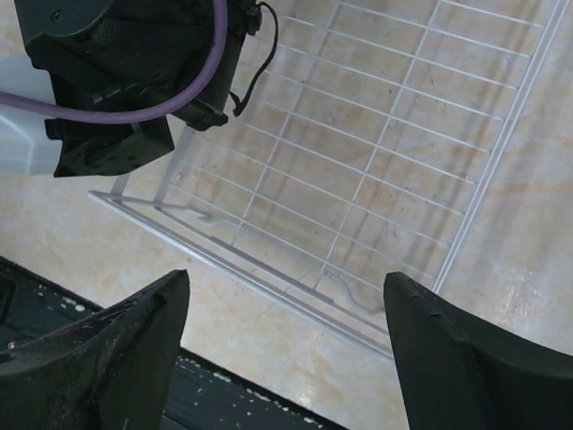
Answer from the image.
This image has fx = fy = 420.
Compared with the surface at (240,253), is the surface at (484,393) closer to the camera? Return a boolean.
true
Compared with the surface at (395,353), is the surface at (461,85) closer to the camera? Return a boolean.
false
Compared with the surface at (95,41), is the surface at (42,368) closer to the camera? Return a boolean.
true
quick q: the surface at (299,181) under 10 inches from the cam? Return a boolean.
false
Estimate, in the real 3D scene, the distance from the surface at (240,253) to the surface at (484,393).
It comes to 14.1 inches.
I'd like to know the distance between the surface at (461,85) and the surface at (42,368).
Roughly 15.3 inches in a straight line.
